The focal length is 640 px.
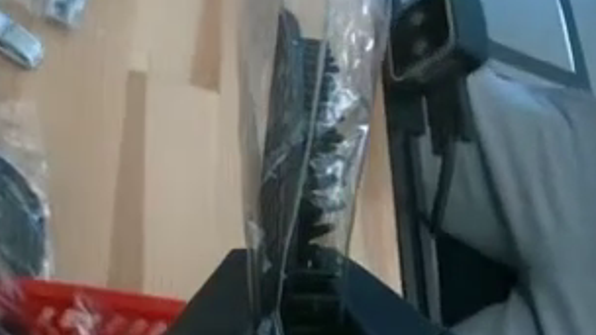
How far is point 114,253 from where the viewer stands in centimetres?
24.1

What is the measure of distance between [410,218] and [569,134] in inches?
19.77

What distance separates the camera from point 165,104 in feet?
0.916

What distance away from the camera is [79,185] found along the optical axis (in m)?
0.244

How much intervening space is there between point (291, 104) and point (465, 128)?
25.2cm

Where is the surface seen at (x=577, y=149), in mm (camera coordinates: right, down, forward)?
(313, -20, 752)

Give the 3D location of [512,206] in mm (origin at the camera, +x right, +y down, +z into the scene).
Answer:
(234, 43, 727)

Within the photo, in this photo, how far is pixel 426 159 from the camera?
0.346m

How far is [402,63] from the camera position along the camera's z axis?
1.120ft

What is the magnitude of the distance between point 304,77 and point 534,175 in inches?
27.44

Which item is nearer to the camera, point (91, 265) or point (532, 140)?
point (91, 265)

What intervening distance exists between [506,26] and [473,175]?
4.727 feet

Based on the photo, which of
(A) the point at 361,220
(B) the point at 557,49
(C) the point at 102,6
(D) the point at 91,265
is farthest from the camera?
(B) the point at 557,49

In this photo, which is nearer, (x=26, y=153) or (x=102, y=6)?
(x=26, y=153)

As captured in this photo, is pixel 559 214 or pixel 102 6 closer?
pixel 102 6

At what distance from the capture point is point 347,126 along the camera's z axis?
0.264 feet

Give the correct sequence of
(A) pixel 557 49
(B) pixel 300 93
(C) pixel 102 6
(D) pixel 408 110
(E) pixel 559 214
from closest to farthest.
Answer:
1. (B) pixel 300 93
2. (C) pixel 102 6
3. (D) pixel 408 110
4. (E) pixel 559 214
5. (A) pixel 557 49

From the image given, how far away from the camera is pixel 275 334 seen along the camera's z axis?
0.079m

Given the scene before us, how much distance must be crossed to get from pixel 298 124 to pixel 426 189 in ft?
0.893

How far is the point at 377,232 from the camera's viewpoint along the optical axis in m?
0.316

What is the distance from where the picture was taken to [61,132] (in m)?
0.248

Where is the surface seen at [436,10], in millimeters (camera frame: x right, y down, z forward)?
(69, -80, 331)

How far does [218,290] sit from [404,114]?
27.7 cm
